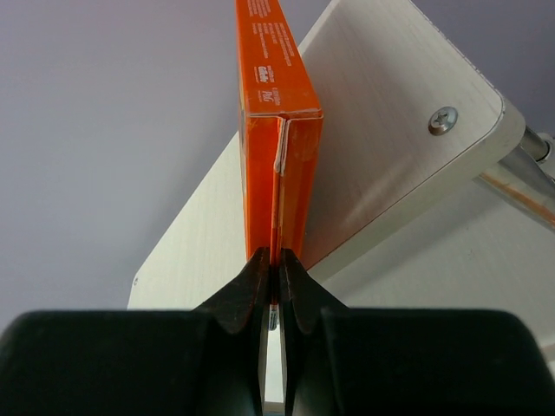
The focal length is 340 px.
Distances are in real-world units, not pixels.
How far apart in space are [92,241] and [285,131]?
1.629 ft

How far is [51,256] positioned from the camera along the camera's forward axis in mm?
534

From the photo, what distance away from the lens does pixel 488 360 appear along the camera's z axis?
30 millimetres

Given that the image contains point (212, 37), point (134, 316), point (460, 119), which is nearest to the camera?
point (134, 316)

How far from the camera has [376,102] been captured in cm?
17.0

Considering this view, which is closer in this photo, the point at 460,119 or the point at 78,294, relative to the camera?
the point at 460,119

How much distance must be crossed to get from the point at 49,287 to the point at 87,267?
101 millimetres

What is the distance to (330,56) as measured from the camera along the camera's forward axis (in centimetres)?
22.8

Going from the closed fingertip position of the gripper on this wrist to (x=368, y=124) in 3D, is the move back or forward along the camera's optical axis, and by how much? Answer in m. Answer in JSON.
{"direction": "forward", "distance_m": 0.020}

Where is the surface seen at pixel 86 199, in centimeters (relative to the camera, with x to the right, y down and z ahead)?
(-25.3, -0.9, 45.2)

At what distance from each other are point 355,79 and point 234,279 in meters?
0.143

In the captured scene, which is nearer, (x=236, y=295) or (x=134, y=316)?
(x=134, y=316)

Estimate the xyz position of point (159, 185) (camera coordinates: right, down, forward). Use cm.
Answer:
(-15.0, -2.7, 44.3)

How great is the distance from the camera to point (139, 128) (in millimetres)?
377

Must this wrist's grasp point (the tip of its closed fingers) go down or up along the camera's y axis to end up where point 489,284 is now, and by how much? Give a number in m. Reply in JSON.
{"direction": "down", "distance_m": 0.065}

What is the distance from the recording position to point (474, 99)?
12.3 cm

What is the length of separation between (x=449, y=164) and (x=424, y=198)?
0.018 m

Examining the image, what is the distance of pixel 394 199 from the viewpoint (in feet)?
0.459

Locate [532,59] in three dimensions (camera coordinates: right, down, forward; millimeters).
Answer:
(257, -147, 337)

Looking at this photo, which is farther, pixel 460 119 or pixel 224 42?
pixel 224 42

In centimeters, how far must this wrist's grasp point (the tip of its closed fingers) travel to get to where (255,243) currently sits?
0.7

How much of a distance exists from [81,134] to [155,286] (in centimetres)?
19.2

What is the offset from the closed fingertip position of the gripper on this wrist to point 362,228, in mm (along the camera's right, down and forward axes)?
(41, -9, 1)

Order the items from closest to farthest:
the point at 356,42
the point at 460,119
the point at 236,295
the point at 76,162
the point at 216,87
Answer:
1. the point at 236,295
2. the point at 460,119
3. the point at 356,42
4. the point at 216,87
5. the point at 76,162

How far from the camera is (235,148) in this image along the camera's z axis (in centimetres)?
32.5

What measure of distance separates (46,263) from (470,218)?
2.046 feet

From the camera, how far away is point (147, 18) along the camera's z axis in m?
0.295
